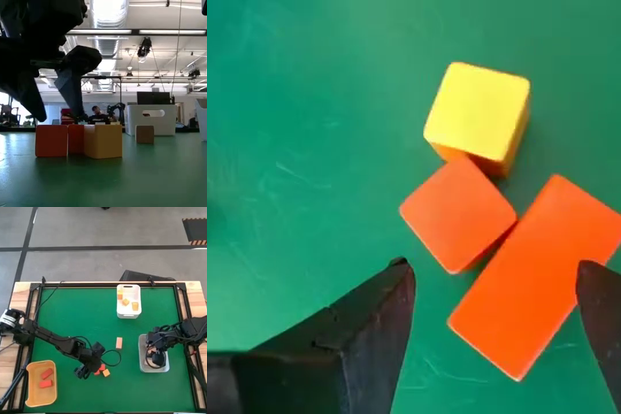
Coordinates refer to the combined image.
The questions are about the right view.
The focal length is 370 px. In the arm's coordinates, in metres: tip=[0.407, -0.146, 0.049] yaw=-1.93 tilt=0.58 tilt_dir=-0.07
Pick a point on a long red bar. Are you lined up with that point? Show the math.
Long red bar: pixel (538, 276)
Spot straight below the gripper: (499, 275)
Gap right in the image ~ 0.012 m
Gap up in the image ~ -0.001 m
Image right, in the arm's axes = (cos(yaw), sin(yaw)) = (cos(-1.93), sin(-1.93)) = (-0.352, -0.936)
Image up, in the arm's axes = (-sin(yaw), cos(yaw)) = (0.936, -0.352)
Move = gap right * image right + gap up * image up = 0.012 * (-0.352, -0.936) + (-0.001) * (0.936, -0.352) = (-0.005, -0.011) m
New position = tip + move = (0.407, -0.146) + (-0.005, -0.011) = (0.402, -0.157) m
Length of the move = sqrt((-0.005)**2 + (-0.011)**2) = 0.012 m
Lined up (within 0.02 m)? 0.012 < 0.02, so yes
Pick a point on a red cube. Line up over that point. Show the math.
Red cube: pixel (456, 214)
Spot straight below the gripper: (499, 275)
Gap right in the image ~ -0.012 m
Gap up in the image ~ 0.019 m
Image right, in the arm's axes = (cos(yaw), sin(yaw)) = (cos(-1.93), sin(-1.93)) = (-0.352, -0.936)
Image up, in the arm's axes = (-sin(yaw), cos(yaw)) = (0.936, -0.352)
Move = gap right * image right + gap up * image up = -0.012 * (-0.352, -0.936) + 0.019 * (0.936, -0.352) = (0.022, 0.005) m
New position = tip + move = (0.407, -0.146) + (0.022, 0.005) = (0.429, -0.141) m
Length of the move = sqrt(0.022**2 + 0.005**2) = 0.023 m
Lined up before moving (within 0.02 m)? 0.023 >= 0.02, so no
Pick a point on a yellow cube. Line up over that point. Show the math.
Yellow cube: pixel (478, 110)
Spot straight below the gripper: (499, 275)
Gap right in the image ~ -0.004 m
Gap up in the image ~ 0.052 m
Image right, in the arm's axes = (cos(yaw), sin(yaw)) = (cos(-1.93), sin(-1.93)) = (-0.352, -0.936)
Image up, in the arm's axes = (-sin(yaw), cos(yaw)) = (0.936, -0.352)
Move = gap right * image right + gap up * image up = -0.004 * (-0.352, -0.936) + 0.052 * (0.936, -0.352) = (0.050, -0.015) m
New position = tip + move = (0.407, -0.146) + (0.050, -0.015) = (0.457, -0.161) m
Length of the move = sqrt(0.050**2 + (-0.015)**2) = 0.052 m
Lined up before moving (within 0.02 m)? 0.052 >= 0.02, so no
